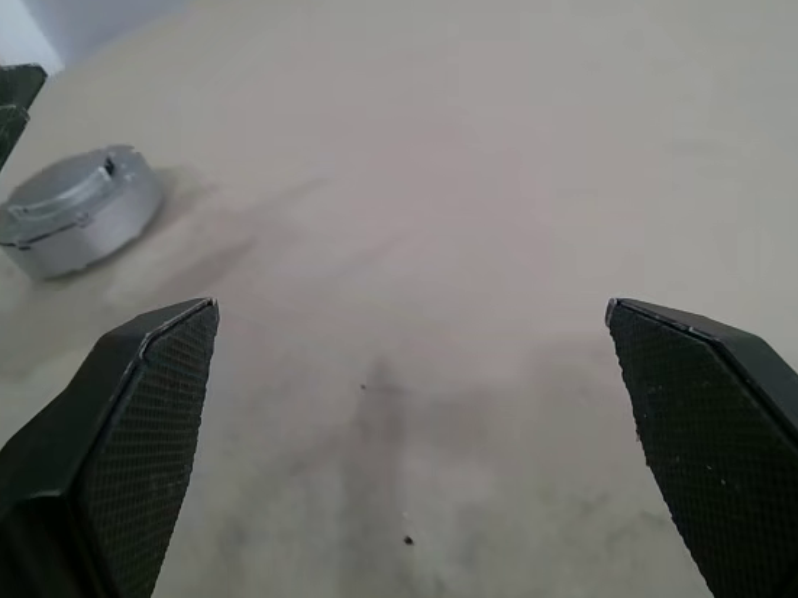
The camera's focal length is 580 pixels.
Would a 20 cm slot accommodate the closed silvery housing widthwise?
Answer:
yep
